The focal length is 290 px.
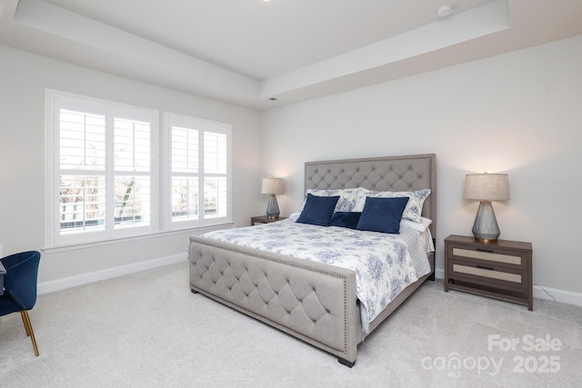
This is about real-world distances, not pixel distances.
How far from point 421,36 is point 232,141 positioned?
326cm

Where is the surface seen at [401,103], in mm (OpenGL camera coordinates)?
(1496, 1232, -3943)

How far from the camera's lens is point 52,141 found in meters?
3.25

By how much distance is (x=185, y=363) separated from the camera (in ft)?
6.51

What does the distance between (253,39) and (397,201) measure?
2.52 meters

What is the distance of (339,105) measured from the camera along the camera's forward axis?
4.56 m

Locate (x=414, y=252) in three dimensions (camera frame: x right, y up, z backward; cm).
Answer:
(127, -60, -300)

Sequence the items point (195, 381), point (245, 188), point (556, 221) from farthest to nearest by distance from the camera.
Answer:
point (245, 188) → point (556, 221) → point (195, 381)

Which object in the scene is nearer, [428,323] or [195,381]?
[195,381]

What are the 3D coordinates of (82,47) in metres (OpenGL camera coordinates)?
(-2.13, 1.50, -2.98)

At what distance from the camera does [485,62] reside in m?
3.31

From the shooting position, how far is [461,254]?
10.2ft

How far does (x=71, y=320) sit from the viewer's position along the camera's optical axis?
8.50 ft

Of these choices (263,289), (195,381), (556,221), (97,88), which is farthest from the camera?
(97,88)

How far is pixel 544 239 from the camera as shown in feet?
9.98

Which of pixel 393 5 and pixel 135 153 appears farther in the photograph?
pixel 135 153

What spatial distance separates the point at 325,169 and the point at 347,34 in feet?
6.34

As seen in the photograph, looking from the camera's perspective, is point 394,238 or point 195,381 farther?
point 394,238

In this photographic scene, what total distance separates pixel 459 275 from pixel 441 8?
106 inches

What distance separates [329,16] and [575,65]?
2.47 metres

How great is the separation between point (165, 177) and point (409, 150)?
3456mm

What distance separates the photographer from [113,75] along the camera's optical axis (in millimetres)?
3719

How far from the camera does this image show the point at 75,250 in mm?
3449
